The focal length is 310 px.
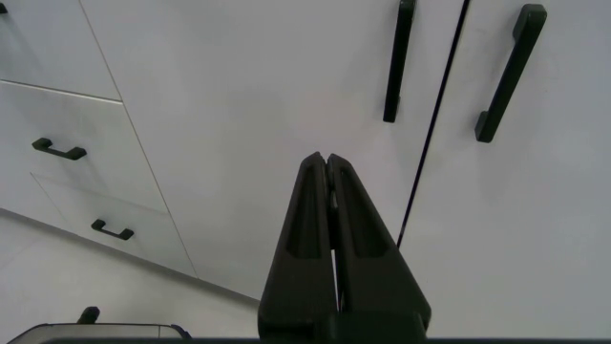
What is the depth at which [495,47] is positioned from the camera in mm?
205

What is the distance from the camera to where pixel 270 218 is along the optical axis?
0.441 metres

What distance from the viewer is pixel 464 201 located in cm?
28.7

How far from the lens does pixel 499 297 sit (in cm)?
34.5

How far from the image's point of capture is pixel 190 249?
60.3cm

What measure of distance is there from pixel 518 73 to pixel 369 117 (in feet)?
0.367

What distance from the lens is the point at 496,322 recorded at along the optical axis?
0.372m

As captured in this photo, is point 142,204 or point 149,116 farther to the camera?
point 142,204

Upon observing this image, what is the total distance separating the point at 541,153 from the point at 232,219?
0.389 meters

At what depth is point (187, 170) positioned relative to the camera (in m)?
0.445

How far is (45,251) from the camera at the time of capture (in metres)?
0.865

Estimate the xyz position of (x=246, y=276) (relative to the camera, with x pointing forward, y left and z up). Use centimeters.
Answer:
(58.2, 11.4, -18.9)

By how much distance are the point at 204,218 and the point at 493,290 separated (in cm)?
40.9

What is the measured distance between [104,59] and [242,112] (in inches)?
7.51

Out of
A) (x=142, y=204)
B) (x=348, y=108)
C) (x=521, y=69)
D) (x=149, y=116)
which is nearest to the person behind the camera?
(x=521, y=69)

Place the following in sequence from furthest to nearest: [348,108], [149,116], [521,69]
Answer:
[149,116]
[348,108]
[521,69]

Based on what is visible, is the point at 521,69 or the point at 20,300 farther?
the point at 20,300

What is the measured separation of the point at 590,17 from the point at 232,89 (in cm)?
28.2

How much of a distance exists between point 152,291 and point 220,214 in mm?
439

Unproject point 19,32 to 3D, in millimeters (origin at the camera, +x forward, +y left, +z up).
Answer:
(401, 376, 186)

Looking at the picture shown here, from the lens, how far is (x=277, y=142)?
346 millimetres

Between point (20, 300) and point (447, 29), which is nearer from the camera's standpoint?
point (447, 29)

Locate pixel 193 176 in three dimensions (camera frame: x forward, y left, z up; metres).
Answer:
(0.449, 0.165, -0.002)
